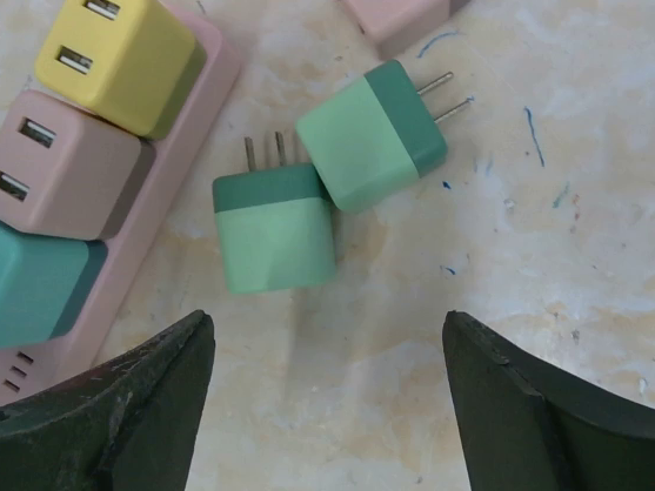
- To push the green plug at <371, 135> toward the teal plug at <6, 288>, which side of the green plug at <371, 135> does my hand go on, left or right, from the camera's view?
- Right.
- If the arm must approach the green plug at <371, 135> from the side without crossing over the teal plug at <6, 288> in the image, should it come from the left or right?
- Right.
